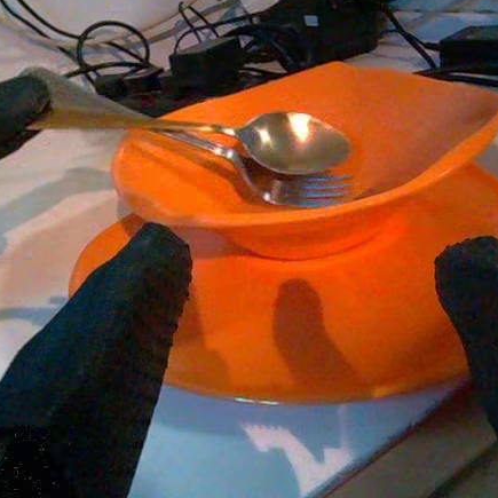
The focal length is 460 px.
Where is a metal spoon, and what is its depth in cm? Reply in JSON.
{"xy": [292, 143], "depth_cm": 26.5}
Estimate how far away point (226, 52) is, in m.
0.444
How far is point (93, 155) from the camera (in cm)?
45.5
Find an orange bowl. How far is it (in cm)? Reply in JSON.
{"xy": [415, 128], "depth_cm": 24.9}
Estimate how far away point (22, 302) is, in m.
0.259
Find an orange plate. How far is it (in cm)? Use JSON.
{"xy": [350, 325], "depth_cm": 18.0}
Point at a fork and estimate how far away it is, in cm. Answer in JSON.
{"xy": [315, 189], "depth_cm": 25.7}
